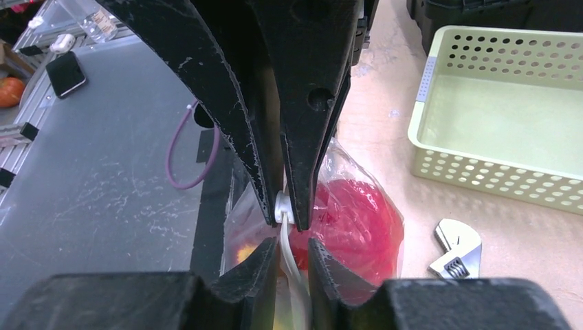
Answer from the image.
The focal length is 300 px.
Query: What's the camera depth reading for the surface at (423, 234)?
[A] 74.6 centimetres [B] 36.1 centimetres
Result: [B] 36.1 centimetres
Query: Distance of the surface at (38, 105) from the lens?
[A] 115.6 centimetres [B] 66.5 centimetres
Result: [B] 66.5 centimetres
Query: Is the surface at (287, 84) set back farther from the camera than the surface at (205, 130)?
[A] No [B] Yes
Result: [A] No
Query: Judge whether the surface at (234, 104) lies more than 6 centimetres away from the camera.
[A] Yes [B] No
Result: [A] Yes
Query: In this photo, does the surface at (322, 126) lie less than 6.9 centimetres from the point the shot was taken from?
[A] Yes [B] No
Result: [B] No
